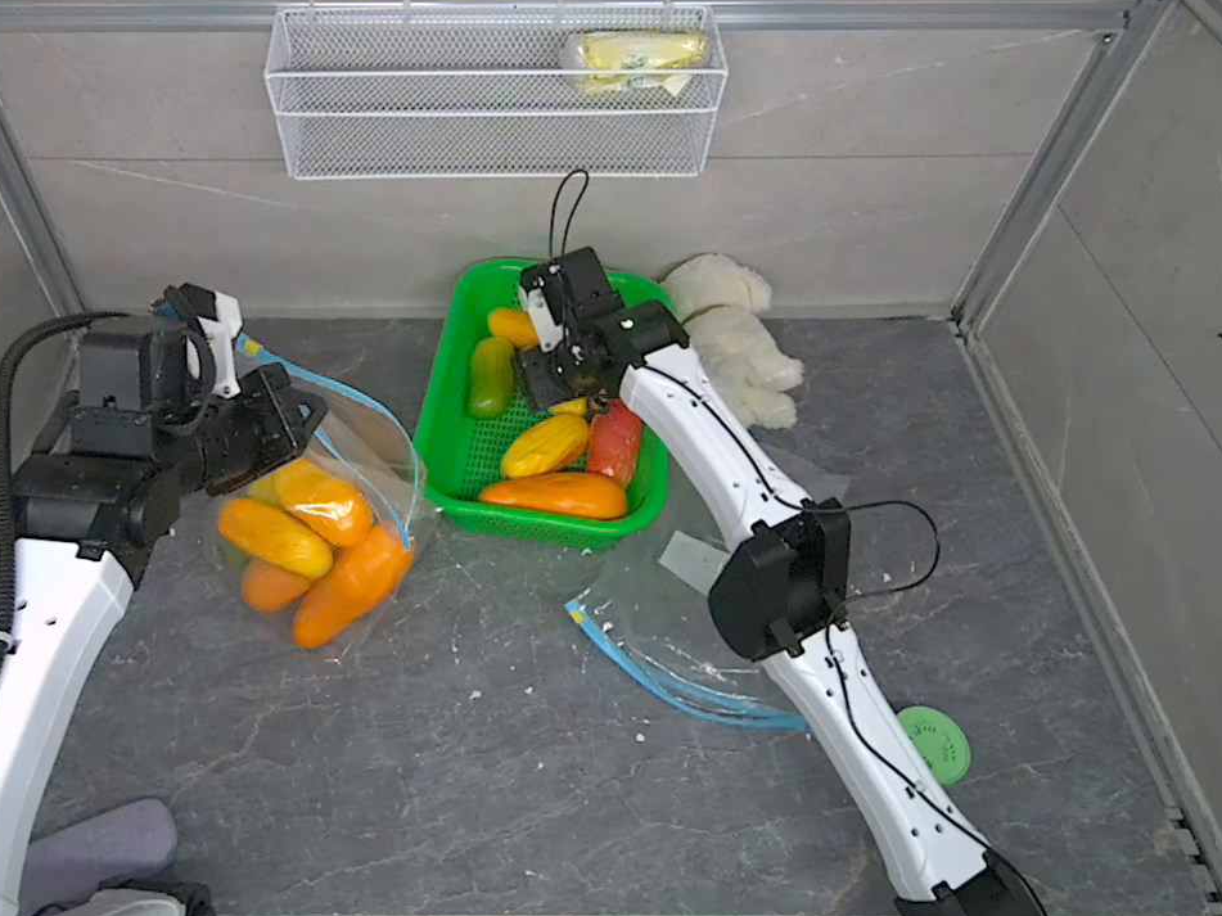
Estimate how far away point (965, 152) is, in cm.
108.8
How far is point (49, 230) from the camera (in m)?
1.15
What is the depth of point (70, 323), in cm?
59.8
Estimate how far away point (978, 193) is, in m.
1.12
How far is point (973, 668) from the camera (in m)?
0.93
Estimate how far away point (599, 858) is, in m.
0.82
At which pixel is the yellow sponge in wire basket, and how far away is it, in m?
(607, 59), 0.869 m
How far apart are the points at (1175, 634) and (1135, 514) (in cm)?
12.5
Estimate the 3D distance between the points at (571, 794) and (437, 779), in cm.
12.3
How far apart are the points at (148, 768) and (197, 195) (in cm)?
64.3
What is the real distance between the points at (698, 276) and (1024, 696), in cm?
56.5
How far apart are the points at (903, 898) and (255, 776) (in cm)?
54.8
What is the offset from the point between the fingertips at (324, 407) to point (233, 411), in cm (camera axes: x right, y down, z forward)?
-4.6, 0.1, -10.5
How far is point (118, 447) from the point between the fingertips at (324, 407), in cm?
21.9
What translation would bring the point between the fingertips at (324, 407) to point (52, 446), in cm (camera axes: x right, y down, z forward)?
-13.3, 2.1, -19.1
